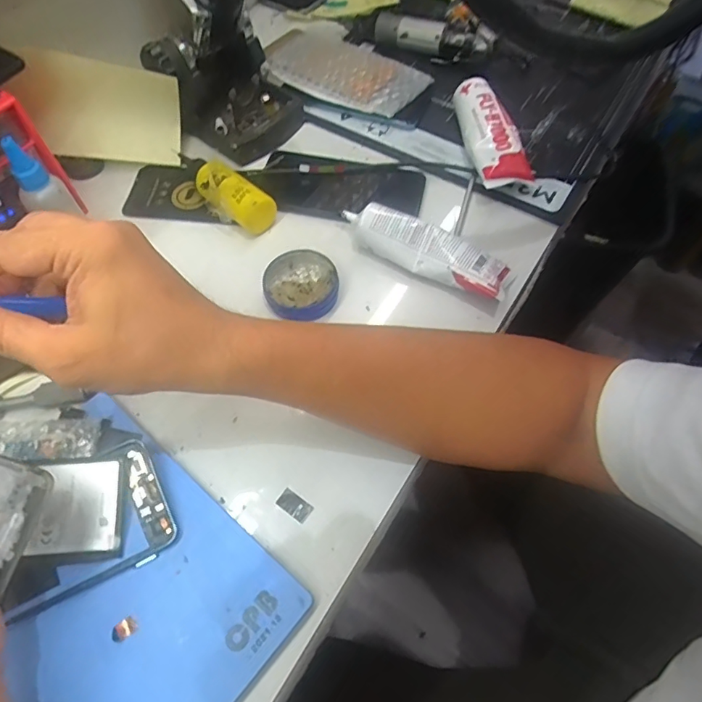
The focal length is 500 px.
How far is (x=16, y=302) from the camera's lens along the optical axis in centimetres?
27.2

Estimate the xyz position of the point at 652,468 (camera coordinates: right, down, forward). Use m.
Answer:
(0.173, 0.067, 0.285)

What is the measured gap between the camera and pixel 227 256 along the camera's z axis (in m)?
0.462

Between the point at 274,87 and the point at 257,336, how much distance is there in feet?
1.334

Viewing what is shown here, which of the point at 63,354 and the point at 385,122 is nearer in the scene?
the point at 63,354

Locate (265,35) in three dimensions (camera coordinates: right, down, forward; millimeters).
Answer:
(-115, -421, 663)

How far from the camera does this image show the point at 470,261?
1.356 feet

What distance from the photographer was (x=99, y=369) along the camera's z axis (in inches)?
9.60

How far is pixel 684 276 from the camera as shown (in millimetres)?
1441

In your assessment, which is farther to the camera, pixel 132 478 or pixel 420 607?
pixel 420 607

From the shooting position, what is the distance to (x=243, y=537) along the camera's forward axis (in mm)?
331

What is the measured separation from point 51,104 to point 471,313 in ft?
1.408

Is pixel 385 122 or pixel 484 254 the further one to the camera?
pixel 385 122

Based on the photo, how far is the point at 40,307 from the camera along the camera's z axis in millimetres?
282

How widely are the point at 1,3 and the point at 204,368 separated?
1.376ft

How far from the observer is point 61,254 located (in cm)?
23.7

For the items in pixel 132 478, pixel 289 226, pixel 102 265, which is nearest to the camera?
pixel 102 265

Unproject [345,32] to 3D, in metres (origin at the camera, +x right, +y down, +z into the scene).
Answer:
(-0.007, -0.398, 0.620)

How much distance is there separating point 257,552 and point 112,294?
0.190 m

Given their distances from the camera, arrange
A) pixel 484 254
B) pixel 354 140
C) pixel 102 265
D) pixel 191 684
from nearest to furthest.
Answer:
pixel 102 265, pixel 191 684, pixel 484 254, pixel 354 140

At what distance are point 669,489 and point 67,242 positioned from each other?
0.344 meters

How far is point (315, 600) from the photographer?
31.4 cm

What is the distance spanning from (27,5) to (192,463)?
0.437 meters
